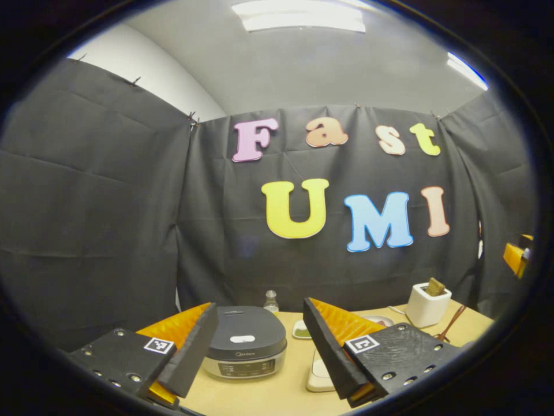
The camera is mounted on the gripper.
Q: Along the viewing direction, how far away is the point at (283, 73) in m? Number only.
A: 1.946
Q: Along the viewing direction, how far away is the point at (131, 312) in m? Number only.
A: 0.565
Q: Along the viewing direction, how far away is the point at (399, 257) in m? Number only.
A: 0.788
